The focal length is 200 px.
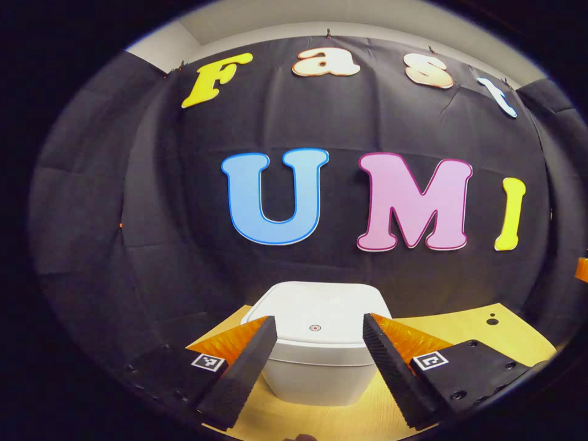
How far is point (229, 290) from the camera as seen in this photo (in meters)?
0.716

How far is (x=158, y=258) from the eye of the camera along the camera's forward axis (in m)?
0.645

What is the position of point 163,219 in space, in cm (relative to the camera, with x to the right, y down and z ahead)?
(-54.0, -0.9, 67.5)

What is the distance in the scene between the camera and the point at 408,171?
45.8 cm

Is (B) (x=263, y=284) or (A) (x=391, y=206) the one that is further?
(B) (x=263, y=284)

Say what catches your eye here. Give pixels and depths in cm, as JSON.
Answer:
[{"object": "pale wooden desktop", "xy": [467, 334], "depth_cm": 35.5}, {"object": "garbage bin", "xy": [320, 343], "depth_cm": 19.0}]

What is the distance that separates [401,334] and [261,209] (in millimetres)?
536

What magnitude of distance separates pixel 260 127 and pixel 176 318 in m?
0.918

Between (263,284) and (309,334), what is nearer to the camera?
(309,334)

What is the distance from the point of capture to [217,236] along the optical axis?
661 millimetres

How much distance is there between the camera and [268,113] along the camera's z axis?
53.1 cm

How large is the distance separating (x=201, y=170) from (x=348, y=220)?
529mm

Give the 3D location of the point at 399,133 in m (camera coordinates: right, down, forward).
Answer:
(0.290, -0.287, 0.448)

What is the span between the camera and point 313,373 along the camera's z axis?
0.197 meters

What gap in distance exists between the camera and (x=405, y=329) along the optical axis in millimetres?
94

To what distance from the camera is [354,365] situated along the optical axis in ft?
0.584

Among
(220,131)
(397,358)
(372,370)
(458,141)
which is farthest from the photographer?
(220,131)

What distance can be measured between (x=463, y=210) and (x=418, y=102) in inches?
16.20
